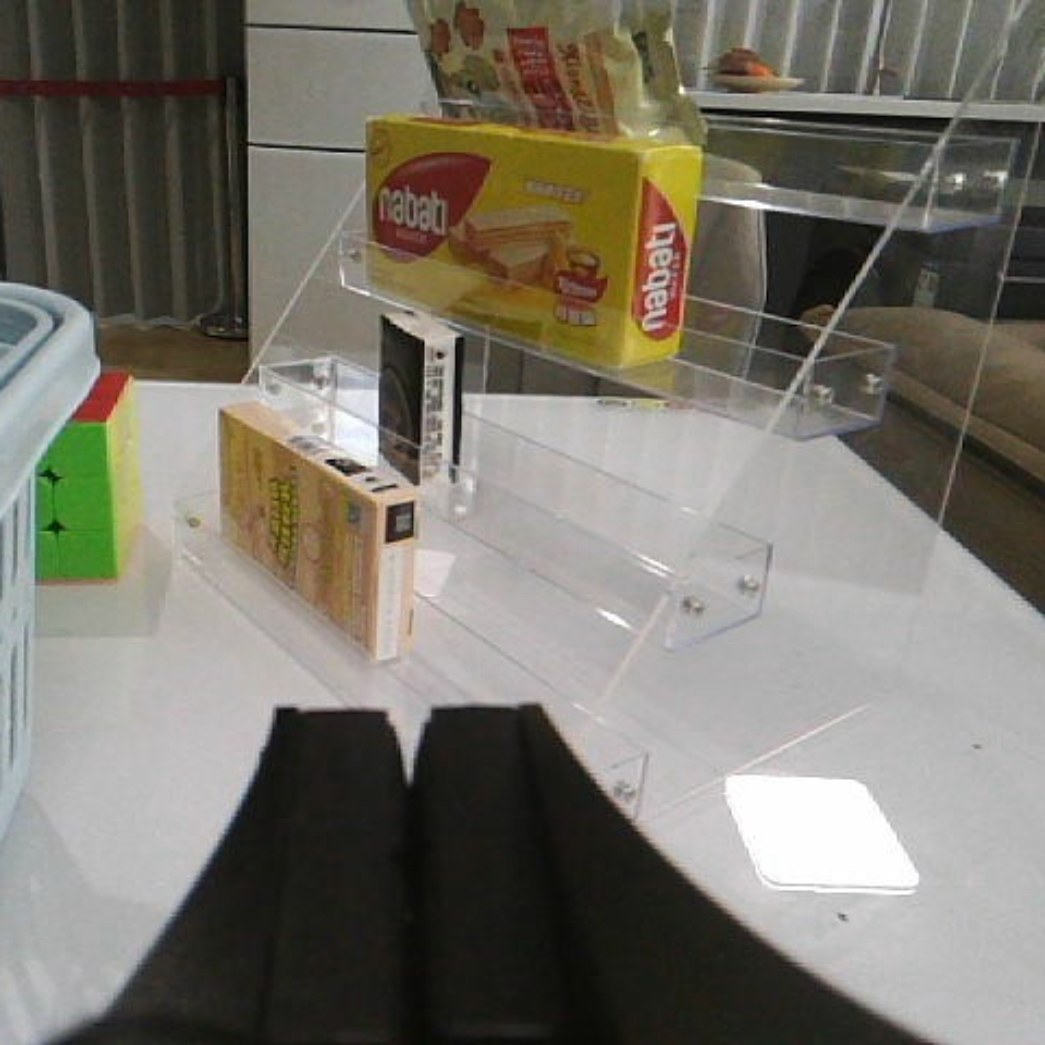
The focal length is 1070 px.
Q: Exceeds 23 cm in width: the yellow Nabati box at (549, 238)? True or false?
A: False.
